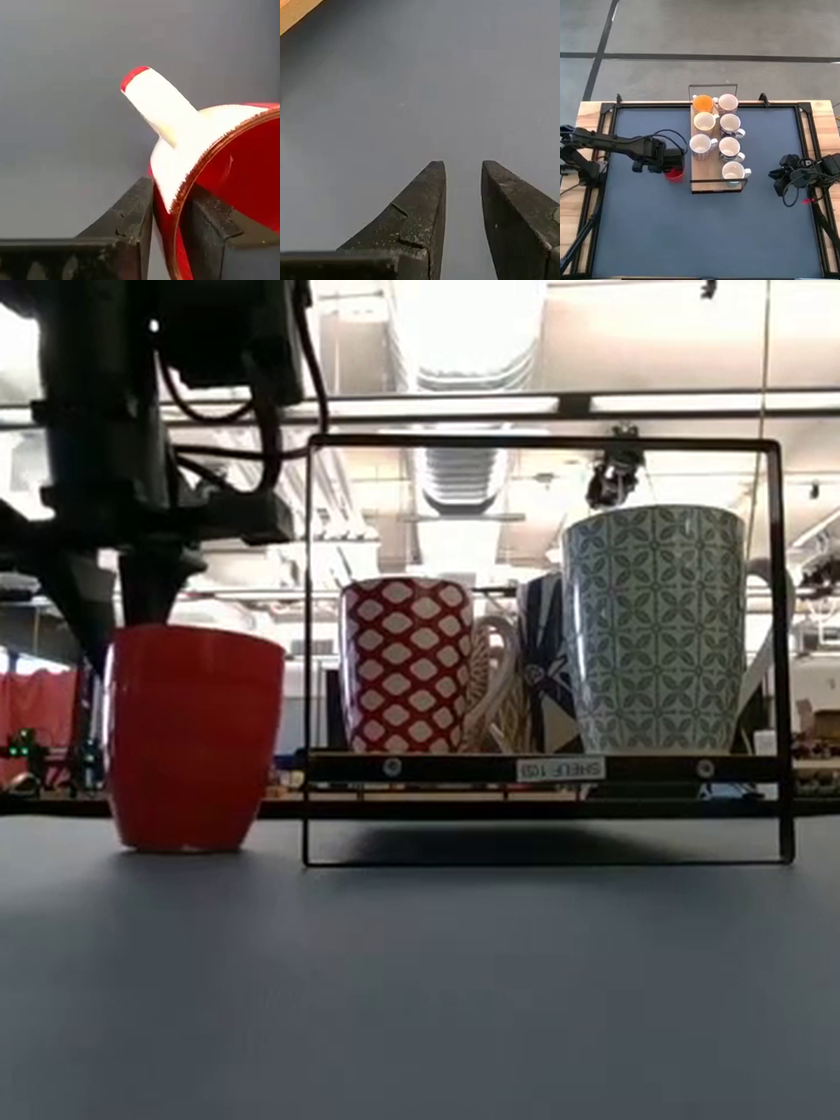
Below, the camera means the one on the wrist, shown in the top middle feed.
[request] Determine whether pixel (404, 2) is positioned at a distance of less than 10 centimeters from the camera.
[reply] No
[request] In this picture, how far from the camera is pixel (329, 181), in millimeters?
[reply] 176 millimeters
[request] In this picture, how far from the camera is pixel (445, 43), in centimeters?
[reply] 18.2 centimeters
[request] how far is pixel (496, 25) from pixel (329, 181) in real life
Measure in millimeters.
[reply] 116 millimeters
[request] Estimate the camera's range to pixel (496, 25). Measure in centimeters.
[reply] 17.5 centimeters
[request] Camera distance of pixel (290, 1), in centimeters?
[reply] 17.3 centimeters
